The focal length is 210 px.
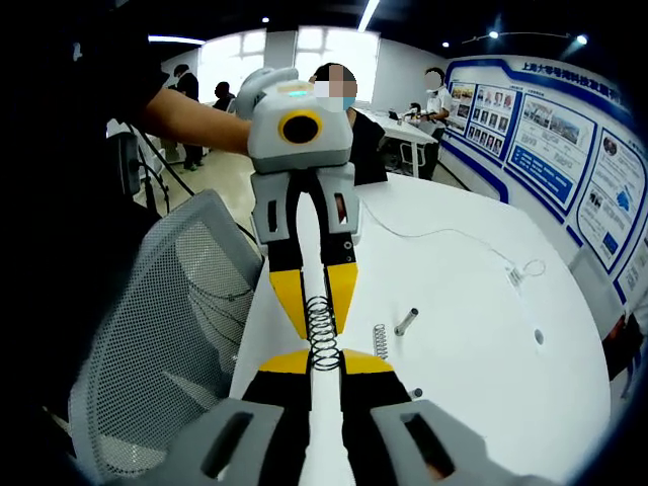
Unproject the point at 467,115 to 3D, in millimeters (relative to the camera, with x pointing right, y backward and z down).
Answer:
(2351, -2482, -2273)

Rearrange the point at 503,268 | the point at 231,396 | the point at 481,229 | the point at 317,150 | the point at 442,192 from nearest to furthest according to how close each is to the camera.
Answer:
the point at 317,150
the point at 231,396
the point at 503,268
the point at 481,229
the point at 442,192

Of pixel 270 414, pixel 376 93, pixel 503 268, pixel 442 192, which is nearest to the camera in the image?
pixel 270 414

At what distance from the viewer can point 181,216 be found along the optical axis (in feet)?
0.771

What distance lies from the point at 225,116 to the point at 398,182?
61.6cm

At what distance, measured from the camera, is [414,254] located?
16.79 inches

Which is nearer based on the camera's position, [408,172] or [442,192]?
[442,192]

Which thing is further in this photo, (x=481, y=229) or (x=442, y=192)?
(x=442, y=192)

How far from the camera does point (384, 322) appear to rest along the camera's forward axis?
306 mm

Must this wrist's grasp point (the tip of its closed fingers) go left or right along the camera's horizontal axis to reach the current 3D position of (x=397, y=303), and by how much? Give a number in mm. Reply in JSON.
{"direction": "right", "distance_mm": 112}

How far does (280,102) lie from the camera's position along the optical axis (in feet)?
0.347

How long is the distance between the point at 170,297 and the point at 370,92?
15.145ft

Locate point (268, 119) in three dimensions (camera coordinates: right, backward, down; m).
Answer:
(-0.036, -0.111, -0.081)

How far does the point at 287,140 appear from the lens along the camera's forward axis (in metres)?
0.126

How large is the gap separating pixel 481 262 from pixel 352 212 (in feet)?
1.512

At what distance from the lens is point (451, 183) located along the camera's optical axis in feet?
9.945

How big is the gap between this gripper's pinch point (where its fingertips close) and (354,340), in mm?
170

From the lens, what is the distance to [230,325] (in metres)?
0.314

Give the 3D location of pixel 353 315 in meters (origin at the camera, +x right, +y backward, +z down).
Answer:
(0.040, -0.312, 0.097)

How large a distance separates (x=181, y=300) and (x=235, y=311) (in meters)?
0.108

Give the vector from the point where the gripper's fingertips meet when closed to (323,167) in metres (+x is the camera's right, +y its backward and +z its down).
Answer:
(-0.007, -0.037, -0.128)

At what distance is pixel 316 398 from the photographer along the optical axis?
215 millimetres

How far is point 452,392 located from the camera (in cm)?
21.7

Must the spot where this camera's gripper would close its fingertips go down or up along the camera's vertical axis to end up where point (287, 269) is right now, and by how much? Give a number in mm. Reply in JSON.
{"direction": "up", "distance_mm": 49}

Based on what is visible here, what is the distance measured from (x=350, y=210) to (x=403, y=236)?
1.163ft

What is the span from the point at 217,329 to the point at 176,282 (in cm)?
10.2

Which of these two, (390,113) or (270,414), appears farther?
(390,113)
